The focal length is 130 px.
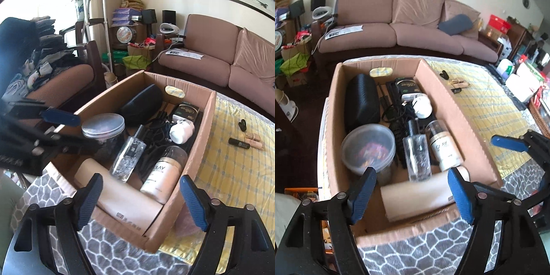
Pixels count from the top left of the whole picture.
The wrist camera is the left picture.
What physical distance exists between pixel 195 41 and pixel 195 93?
1.286 m

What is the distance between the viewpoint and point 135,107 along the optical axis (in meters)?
0.282

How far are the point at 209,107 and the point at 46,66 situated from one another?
820 mm

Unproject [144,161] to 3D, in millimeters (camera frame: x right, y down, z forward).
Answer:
(12, 41, 224)

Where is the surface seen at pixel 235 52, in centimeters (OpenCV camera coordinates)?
(100.4, -89.9, 83.9)

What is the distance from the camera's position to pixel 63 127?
20.8 centimetres

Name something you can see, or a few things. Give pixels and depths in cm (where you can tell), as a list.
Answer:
- black tube (240, 143): 25.9 cm
- clear glass spray bottle (128, 157)
- cardboard box (205, 118): 20.9 cm
- lidded plastic jar (103, 130): 21.5 cm
- pink pouch (187, 224): 15.8 cm
- beige Olay bottle (162, 169): 19.4 cm

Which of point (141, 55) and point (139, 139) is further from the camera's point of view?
point (141, 55)

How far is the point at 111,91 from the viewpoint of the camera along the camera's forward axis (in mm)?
285

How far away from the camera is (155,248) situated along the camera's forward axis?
90 mm

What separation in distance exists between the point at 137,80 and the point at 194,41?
4.275 feet

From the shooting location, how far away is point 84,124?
0.233 meters

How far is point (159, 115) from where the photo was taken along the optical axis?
33.1cm

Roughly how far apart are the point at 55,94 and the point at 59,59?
256 mm

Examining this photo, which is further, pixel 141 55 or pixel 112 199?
pixel 141 55

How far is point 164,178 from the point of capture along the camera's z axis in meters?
0.183

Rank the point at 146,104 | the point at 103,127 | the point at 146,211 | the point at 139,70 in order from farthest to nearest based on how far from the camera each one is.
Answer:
1. the point at 139,70
2. the point at 146,104
3. the point at 103,127
4. the point at 146,211

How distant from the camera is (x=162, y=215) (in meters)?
0.124
